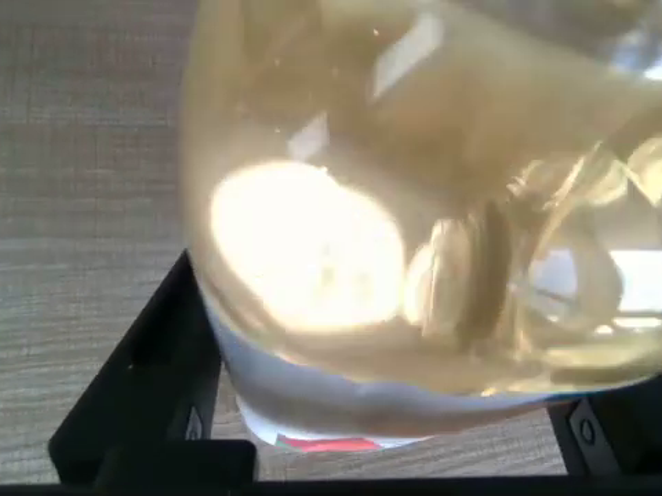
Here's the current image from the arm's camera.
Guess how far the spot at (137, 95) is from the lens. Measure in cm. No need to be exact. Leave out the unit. 19
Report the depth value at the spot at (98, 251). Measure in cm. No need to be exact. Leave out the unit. 16
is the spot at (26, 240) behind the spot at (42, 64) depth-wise No
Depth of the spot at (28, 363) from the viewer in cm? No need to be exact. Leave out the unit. 15
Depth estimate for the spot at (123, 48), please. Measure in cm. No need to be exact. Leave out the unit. 20
